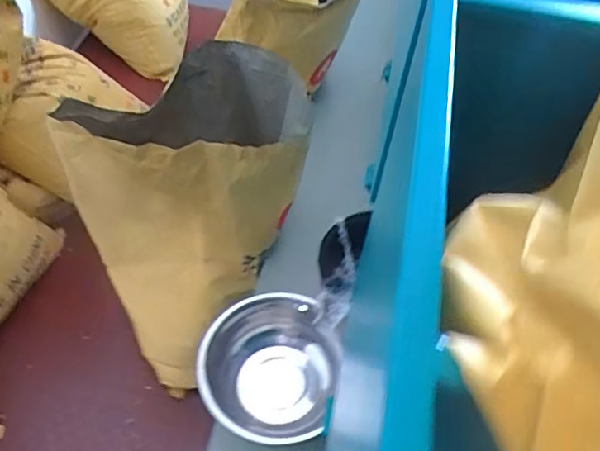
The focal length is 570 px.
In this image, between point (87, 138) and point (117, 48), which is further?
point (117, 48)

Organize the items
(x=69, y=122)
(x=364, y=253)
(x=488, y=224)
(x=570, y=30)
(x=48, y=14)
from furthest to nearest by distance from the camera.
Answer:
(x=48, y=14)
(x=364, y=253)
(x=69, y=122)
(x=570, y=30)
(x=488, y=224)

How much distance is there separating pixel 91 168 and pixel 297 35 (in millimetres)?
437

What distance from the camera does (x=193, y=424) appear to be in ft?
3.88

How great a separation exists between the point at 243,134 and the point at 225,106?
5.5cm

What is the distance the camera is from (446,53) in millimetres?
502

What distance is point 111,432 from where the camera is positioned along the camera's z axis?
1.17 m

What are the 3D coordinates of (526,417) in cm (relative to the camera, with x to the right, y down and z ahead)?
(8.9, 7.5, 22.2)

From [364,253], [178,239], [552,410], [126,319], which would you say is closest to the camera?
[552,410]

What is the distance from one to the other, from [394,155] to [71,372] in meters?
0.87

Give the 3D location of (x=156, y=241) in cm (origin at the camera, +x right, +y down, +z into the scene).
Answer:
(-26.7, 3.0, 105.3)

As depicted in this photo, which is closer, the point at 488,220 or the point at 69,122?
the point at 488,220

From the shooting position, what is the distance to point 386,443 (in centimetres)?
82.4

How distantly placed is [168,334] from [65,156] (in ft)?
1.54

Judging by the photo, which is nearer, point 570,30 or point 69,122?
point 570,30

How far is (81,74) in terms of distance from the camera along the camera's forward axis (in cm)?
127.9

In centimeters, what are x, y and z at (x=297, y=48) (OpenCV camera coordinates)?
(-0.5, -33.0, 105.3)

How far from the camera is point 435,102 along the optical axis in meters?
0.61

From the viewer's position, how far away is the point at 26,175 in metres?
1.30

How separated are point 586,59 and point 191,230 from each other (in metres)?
0.69

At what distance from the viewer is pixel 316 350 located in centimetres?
88.5

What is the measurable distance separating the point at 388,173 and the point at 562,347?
59.3 cm

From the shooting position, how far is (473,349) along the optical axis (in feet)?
0.77
